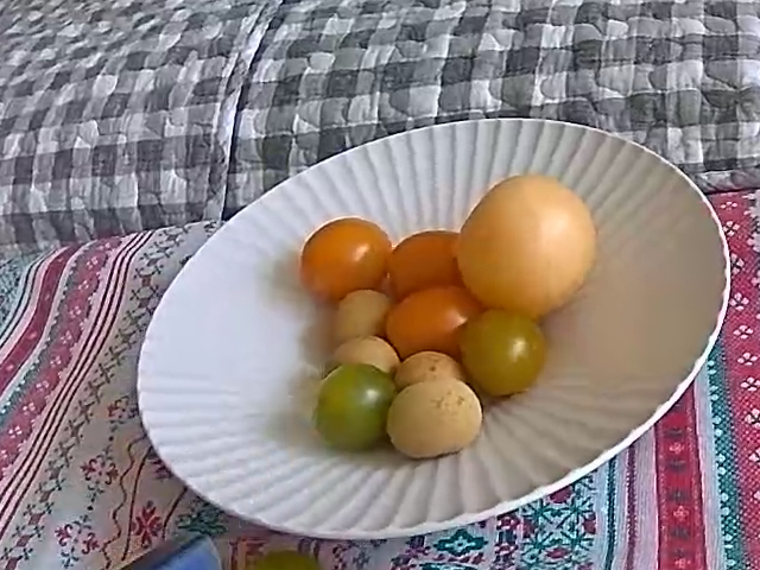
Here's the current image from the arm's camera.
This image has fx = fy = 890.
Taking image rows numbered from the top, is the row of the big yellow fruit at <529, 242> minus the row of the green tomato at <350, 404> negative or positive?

Negative

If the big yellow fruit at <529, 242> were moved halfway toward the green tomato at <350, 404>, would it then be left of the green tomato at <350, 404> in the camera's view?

No

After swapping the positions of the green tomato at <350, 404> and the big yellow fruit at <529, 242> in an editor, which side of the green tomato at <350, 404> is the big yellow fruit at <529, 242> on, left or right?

Left

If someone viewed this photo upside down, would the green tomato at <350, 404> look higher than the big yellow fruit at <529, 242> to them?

Yes

